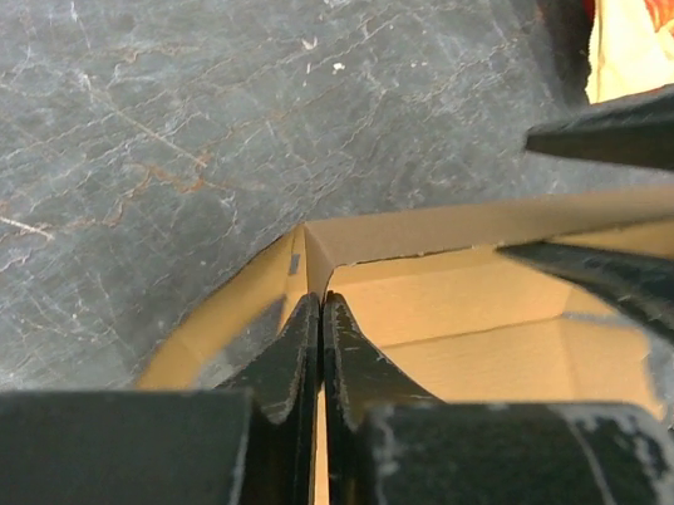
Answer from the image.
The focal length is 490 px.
the surface at 79,415 z-depth ... 0.033 meters
closer one (the surface at 128,156, the surface at 418,81) ... The surface at 128,156
the surface at 266,18 distance from viewpoint ... 0.322 meters
Distance (the surface at 498,150, the surface at 157,240) ... 0.266 meters
the surface at 398,133 minus the surface at 157,240 depth ... 0.084 meters
